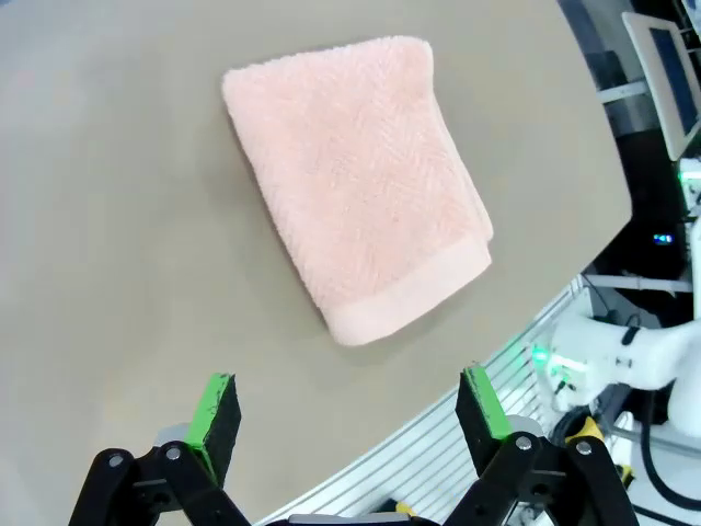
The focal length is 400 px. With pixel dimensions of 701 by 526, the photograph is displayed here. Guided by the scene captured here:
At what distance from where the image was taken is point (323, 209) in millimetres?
311

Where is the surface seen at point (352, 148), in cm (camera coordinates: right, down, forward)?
(0.2, -10.1, 32.2)

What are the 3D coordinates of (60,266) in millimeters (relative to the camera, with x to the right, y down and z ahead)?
(-238, -2, 268)

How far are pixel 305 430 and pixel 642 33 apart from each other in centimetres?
178.7

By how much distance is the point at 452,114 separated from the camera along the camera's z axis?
1.459 feet

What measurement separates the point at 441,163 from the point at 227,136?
20.1 centimetres

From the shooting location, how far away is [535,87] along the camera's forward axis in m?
0.522

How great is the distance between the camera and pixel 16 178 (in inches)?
9.65

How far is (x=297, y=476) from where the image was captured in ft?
1.190

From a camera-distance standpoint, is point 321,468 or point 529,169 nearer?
point 321,468

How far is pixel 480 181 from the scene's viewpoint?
1.520ft

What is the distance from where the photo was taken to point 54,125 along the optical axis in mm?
258

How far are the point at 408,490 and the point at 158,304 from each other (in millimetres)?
523

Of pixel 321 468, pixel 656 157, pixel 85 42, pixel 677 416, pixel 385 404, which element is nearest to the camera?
pixel 85 42

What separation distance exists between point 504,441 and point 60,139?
36.8 centimetres

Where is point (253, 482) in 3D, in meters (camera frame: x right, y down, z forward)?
(-0.093, 0.208, 0.342)

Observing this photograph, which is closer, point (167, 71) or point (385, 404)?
point (167, 71)

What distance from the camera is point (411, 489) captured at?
1.977ft

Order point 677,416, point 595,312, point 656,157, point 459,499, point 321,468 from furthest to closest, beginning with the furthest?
point 595,312 → point 656,157 → point 459,499 → point 677,416 → point 321,468

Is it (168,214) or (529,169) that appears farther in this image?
(529,169)

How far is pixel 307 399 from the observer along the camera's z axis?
36.7 centimetres

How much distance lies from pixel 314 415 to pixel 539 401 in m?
0.583

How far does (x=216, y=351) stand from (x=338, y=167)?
0.189 meters
